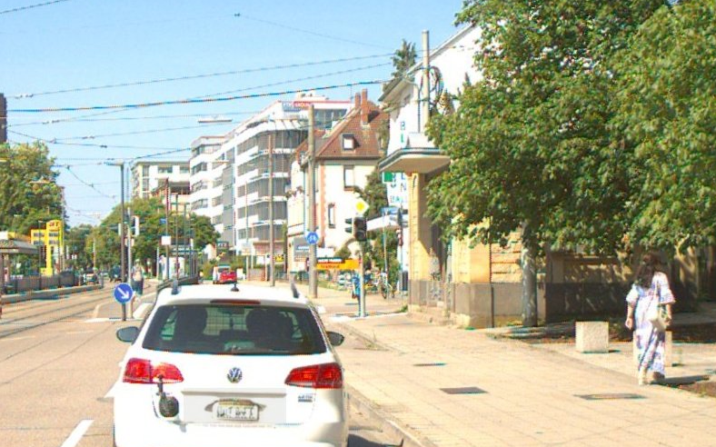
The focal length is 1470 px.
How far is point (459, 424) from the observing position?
14.5 meters

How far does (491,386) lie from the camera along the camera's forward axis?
62.3 feet

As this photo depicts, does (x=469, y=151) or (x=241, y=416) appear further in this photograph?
(x=469, y=151)

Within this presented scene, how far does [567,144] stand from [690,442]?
1519 cm

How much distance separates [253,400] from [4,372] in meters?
14.1

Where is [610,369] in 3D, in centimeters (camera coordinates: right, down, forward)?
(372, 206, 2195)

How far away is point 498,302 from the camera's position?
36.2 metres

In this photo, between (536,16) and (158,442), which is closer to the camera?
(158,442)

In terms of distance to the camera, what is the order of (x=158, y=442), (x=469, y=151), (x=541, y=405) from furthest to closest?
(x=469, y=151), (x=541, y=405), (x=158, y=442)

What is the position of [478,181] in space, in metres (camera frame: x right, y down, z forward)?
(2.35, -0.79, 29.11)

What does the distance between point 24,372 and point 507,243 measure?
16.1 meters

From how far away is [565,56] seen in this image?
1195 inches

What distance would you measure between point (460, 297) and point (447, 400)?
20.4 m

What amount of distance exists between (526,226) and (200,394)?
72.3 ft

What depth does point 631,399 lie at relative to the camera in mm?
16581

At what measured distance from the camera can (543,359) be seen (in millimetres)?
24351

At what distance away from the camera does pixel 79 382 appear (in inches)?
817

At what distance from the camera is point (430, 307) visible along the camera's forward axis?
42.5 m

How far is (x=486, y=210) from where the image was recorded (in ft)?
95.3

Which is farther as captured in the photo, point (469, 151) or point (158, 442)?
point (469, 151)

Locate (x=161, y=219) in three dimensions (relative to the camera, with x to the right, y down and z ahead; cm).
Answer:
(-752, -14, 5568)

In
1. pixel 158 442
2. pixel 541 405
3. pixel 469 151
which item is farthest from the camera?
pixel 469 151

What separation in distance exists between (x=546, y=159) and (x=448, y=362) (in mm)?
5477
